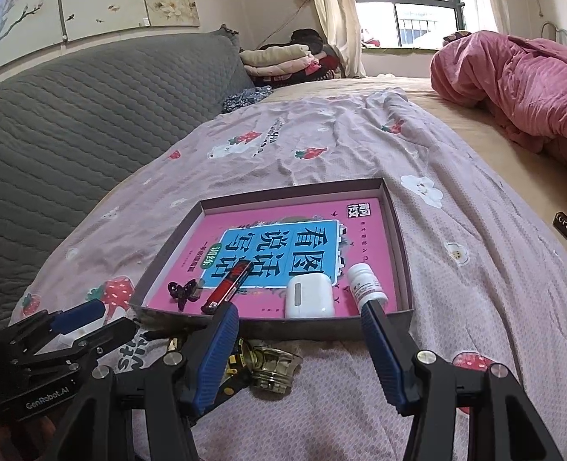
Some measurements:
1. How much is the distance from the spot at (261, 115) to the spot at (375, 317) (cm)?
93.5 cm.
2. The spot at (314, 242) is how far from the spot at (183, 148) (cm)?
67.9 cm.
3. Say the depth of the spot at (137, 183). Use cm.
67.3 cm.
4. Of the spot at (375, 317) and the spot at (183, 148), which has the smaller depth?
The spot at (375, 317).
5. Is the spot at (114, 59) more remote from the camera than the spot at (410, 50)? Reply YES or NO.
NO.
